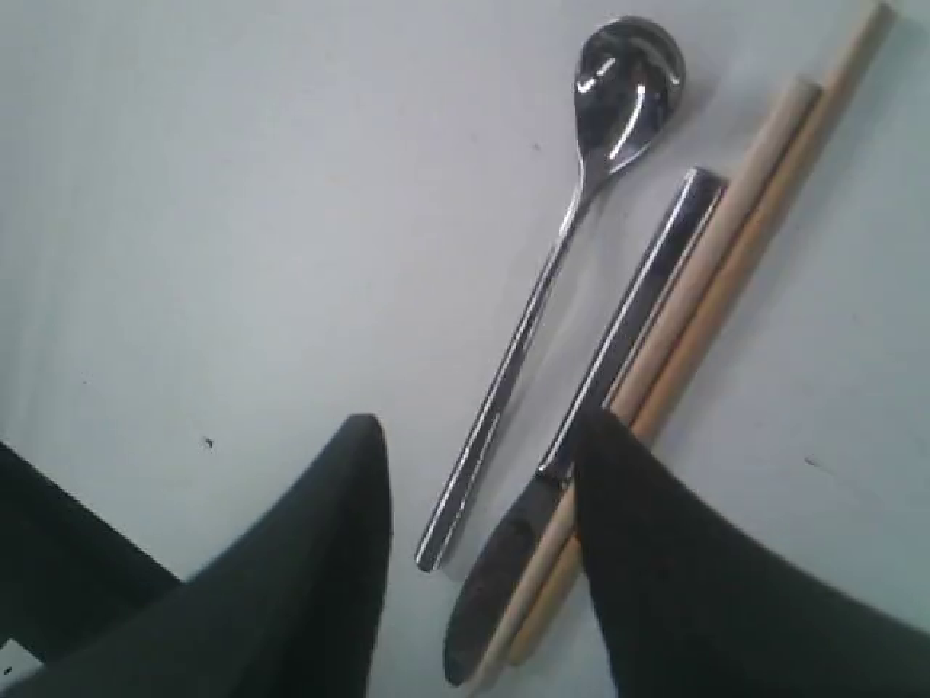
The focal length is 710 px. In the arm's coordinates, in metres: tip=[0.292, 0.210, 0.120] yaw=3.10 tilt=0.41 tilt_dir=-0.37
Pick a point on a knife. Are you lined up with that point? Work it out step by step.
Knife: pixel (625, 335)
Going straight down, the gripper lands at: (601, 340)
Gap right in the picture ≈ 0.008 m
Gap up in the picture ≈ 0.003 m
Picture right, in the arm's axes = (cos(yaw), sin(yaw)) = (cos(3.10), sin(3.10)) = (-0.999, 0.042)
Picture up, in the arm's axes = (-sin(yaw), cos(yaw)) = (-0.042, -0.999)
Move = gap right × picture right + gap up × picture up = 0.008 × (-0.999, 0.042) + 0.003 × (-0.042, -0.999) = (-0.008, -0.003) m
New position = tip + move = (0.292, 0.210) + (-0.008, -0.003) = (0.284, 0.207) m
Distance to move = √((-0.008)² + (-0.003)²) = 0.009 m
Lined up (within 0.02 m)? 0.009 < 0.02, so yes
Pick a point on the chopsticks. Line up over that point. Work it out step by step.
Chopsticks: pixel (738, 249)
Going straight down, the gripper lands at: (601, 340)
Gap right in the picture ≈ 0.039 m
Gap up in the picture ≈ 0.033 m
Picture right, in the arm's axes = (cos(yaw), sin(yaw)) = (cos(3.10), sin(3.10)) = (-0.999, 0.042)
Picture up, in the arm's axes = (-sin(yaw), cos(yaw)) = (-0.042, -0.999)
Move = gap right × picture right + gap up × picture up = 0.039 × (-0.999, 0.042) + 0.033 × (-0.042, -0.999) = (-0.040, -0.031) m
New position = tip + move = (0.292, 0.210) + (-0.040, -0.031) = (0.252, 0.179) m
Distance to move = √((-0.040)² + (-0.031)²) = 0.051 m
Already lined up (within 0.02 m)? 0.051 ≥ 0.02, so no
